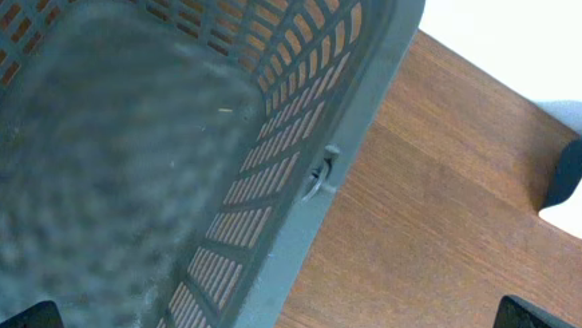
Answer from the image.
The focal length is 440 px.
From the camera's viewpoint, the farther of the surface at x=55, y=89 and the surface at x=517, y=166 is the surface at x=517, y=166.
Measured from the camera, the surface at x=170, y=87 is 0.472 m away.
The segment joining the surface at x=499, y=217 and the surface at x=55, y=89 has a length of 0.543 m.
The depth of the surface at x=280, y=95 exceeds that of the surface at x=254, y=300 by 0.236 m.
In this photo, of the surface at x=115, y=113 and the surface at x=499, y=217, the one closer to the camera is the surface at x=115, y=113.
